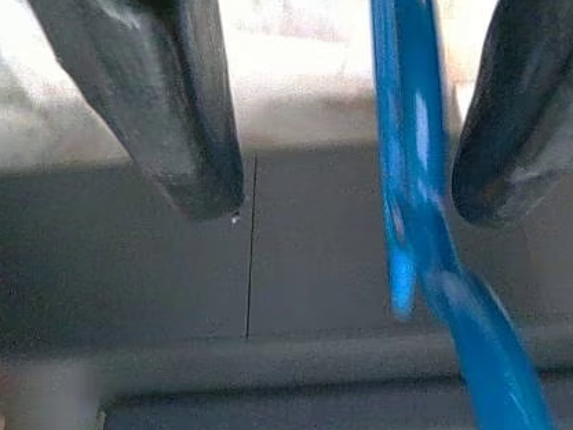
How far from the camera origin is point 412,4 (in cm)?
9.7

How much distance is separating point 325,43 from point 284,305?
0.49m

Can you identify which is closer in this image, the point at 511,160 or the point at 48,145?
the point at 511,160

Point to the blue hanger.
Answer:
(411, 128)

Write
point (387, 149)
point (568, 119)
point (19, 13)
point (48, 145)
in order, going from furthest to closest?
point (48, 145), point (19, 13), point (387, 149), point (568, 119)

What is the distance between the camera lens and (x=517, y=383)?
7.5 cm

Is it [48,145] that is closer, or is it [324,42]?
[324,42]

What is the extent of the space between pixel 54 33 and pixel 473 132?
6.3 cm

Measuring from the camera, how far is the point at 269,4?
0.92m

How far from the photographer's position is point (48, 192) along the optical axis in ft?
2.93

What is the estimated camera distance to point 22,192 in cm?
90.0

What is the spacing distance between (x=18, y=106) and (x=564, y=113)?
3.844 ft

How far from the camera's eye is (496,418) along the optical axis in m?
0.07

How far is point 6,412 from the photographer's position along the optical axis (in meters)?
0.85

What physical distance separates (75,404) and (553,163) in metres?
0.88

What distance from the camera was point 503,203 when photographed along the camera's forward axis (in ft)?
0.30

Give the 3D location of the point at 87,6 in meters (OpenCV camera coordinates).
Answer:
(-0.024, -0.026, 0.073)

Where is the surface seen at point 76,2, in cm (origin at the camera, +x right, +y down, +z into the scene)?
(-2.6, -2.6, 7.3)
